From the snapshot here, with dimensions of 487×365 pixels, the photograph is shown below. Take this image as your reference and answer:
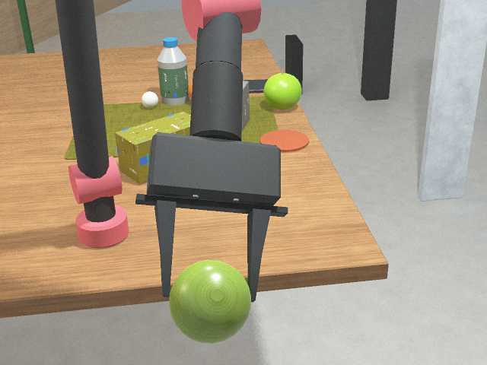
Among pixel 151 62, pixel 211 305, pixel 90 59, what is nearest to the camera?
pixel 211 305

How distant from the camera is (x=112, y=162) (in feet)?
2.800

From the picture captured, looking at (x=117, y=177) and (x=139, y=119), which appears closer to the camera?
(x=117, y=177)

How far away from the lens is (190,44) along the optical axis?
175.8 centimetres

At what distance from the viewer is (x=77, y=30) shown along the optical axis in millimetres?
709

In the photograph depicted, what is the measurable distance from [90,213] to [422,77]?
3.270 metres

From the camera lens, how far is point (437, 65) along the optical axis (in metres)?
2.238

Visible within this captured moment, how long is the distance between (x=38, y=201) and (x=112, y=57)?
762mm

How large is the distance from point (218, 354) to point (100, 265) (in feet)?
3.363

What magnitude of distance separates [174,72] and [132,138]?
33.2 centimetres

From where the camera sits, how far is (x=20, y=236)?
2.992 ft

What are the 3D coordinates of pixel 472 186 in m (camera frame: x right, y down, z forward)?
(0.939, 0.017, 2.598)

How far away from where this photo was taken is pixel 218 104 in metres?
0.539

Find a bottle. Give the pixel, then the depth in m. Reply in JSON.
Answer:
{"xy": [173, 74], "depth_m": 1.314}

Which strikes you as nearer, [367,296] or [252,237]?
[252,237]

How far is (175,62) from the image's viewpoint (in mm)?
1304

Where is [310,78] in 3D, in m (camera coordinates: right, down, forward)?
(0.408, -0.629, 3.832)

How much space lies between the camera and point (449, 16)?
2159 millimetres
